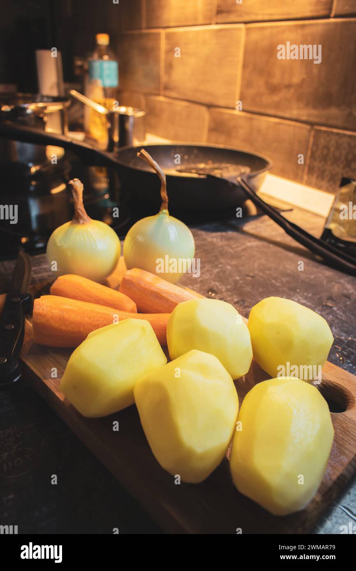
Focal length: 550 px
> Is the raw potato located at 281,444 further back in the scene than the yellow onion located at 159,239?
no
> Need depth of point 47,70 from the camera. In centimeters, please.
about 116.8 cm
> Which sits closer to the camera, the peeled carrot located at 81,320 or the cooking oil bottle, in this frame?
the peeled carrot
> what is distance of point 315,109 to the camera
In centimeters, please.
about 76.8 cm
